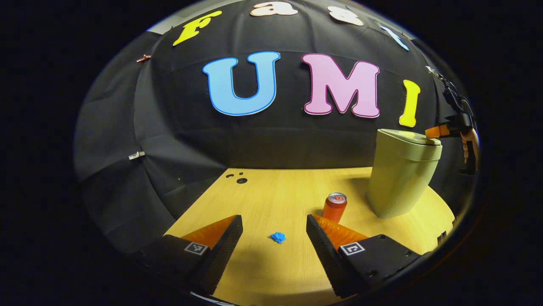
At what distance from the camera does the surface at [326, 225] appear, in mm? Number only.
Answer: 113
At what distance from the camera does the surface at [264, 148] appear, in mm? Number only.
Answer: 649
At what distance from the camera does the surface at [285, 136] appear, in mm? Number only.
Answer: 598
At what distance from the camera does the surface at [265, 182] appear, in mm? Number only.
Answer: 616
